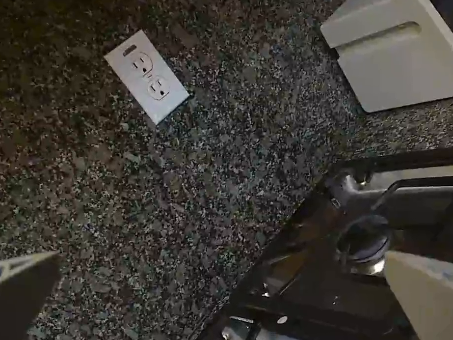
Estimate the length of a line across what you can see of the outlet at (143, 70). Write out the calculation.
Actual size ≈ 11.0 cm
Endpoints: (122, 43), (172, 109)
Size in the image = sqrt((172 - 122)^2 + (109 - 43)^2) = 83 px
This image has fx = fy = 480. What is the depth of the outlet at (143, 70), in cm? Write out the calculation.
Depth = focal length * actual size / size in the image = 480 * 11.0 / 83 = 63.6 cm
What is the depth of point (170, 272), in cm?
62.3
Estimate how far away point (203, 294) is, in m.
0.645
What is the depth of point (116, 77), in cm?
61.6
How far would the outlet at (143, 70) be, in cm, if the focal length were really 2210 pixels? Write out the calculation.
Depth = focal length * actual size / size in the image = 2210 * 11.0 / 83 = 292.9 cm
